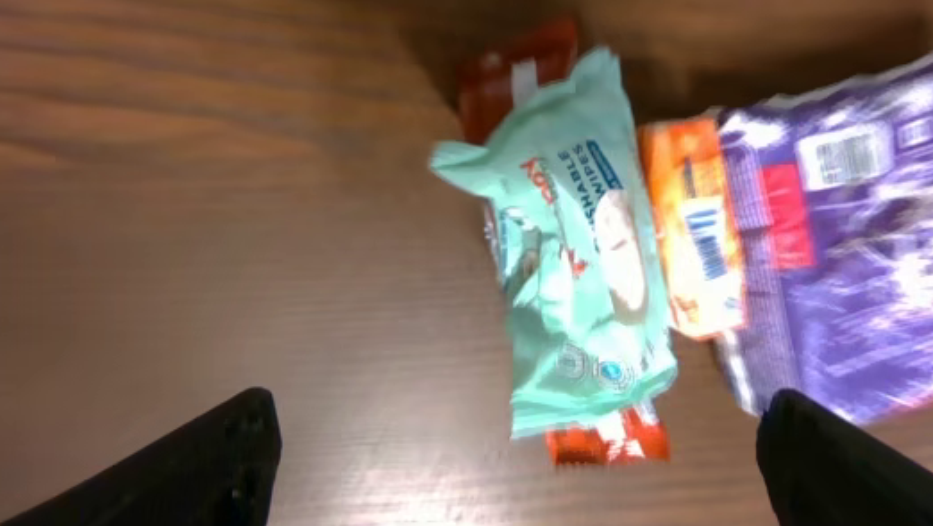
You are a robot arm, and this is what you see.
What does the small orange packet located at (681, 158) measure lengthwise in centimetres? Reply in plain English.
Roughly 7.2 centimeters at its longest.
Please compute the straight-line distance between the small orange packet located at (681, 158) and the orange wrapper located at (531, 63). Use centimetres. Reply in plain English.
Roughly 5.9 centimeters in a straight line.
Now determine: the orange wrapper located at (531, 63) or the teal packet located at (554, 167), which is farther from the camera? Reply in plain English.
It's the orange wrapper.
